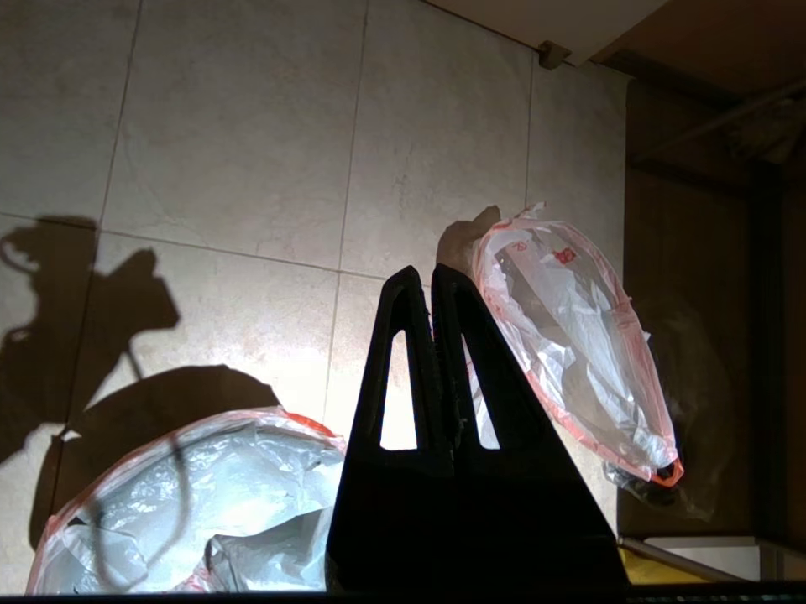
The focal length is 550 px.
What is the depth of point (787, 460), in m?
0.986
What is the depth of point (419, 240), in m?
0.835
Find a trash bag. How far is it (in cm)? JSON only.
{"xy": [193, 521], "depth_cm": 44.7}
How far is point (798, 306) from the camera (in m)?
1.018
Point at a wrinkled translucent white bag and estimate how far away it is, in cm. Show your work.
Location: (543, 275)
Edges: (511, 218), (657, 482)
Span in the image = sqrt((657 - 511)^2 + (482 - 218)^2) = 302 px
Real span ≈ 36.1 cm
Distance = focal length * real span / span in the image = 550 * 36.1 / 302 = 65.7 cm
